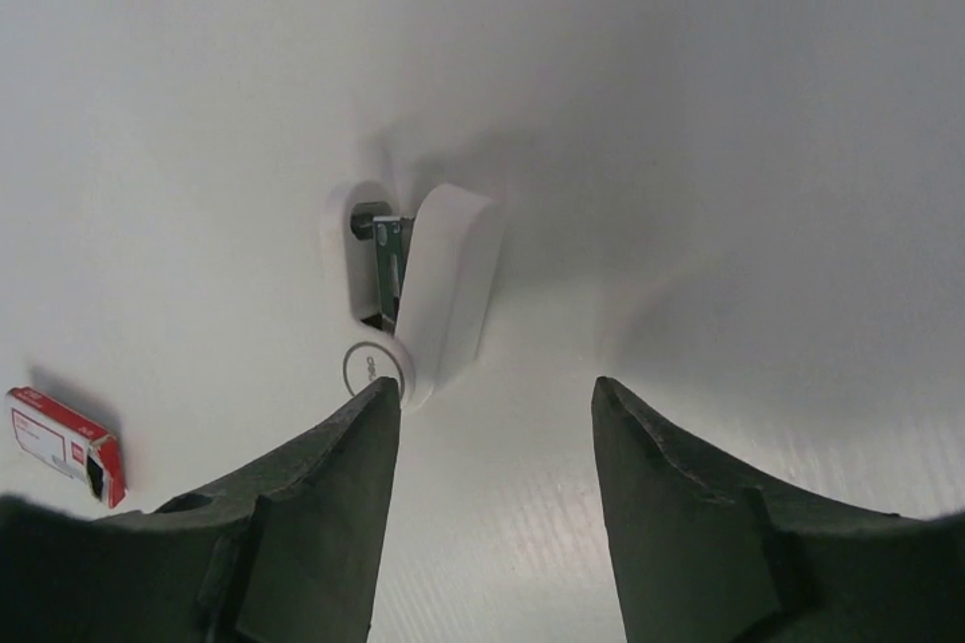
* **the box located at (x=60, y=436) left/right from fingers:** 212mm to the left
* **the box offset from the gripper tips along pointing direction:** 51mm
